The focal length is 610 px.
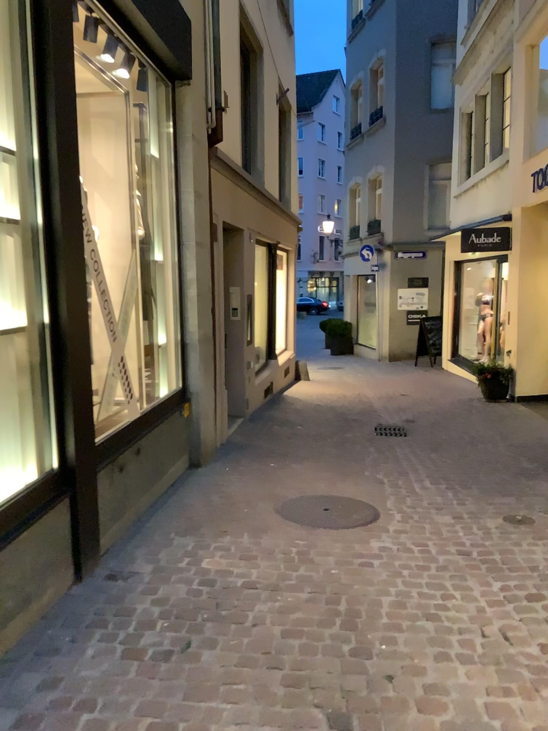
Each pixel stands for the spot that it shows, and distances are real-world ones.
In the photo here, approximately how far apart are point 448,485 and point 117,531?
256 cm

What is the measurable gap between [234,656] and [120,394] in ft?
6.19

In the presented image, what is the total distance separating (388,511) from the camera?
13.5 ft

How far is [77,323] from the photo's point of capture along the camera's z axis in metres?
2.90

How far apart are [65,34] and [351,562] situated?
2963 mm

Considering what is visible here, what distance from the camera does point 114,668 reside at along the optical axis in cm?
226

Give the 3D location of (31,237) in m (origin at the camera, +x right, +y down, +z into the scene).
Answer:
(-1.10, -0.55, 2.76)

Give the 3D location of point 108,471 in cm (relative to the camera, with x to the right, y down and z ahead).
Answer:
(-93, 64, 343)

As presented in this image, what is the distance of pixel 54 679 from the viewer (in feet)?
7.15

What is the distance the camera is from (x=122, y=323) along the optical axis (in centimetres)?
374

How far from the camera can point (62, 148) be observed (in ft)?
9.07

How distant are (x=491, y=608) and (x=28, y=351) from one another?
96.2 inches

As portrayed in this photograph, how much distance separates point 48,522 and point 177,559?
0.77 m

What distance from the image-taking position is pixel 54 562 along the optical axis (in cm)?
278

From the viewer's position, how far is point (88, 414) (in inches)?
121

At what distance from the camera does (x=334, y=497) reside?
4406mm

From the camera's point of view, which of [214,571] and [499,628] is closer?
[499,628]

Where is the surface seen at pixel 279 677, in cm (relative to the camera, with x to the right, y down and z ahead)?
(3, 117, 223)

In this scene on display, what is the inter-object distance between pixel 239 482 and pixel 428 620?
7.63 ft

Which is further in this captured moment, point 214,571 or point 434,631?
point 214,571
